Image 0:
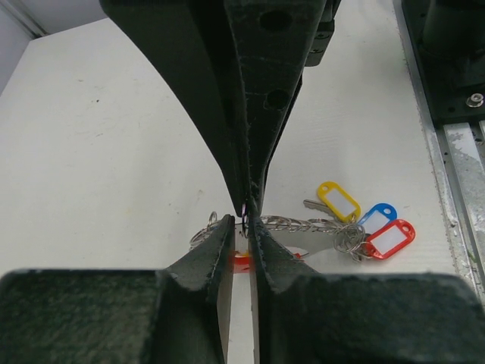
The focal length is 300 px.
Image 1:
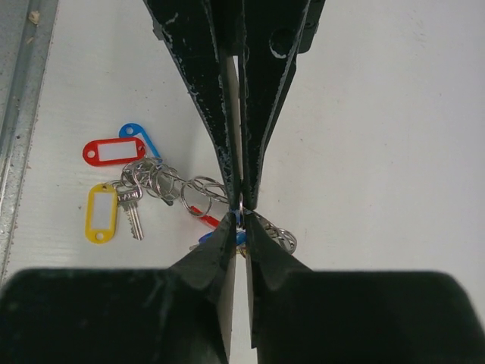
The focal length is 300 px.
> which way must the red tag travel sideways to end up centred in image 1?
right
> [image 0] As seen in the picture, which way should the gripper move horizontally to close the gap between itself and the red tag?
right
